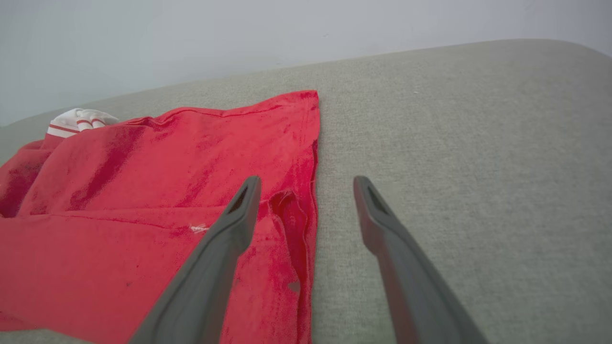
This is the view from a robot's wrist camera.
The spot at x=77, y=187 from the pale wall near x=191, y=37, distance? Round it. around 38 centimetres
the depth at the pale wall near x=191, y=37? Round it. around 46 centimetres
depth of the spot at x=77, y=187
Round it. around 21 centimetres
How far from the camera would you say the spot at x=519, y=221 is? Round it. around 14 centimetres
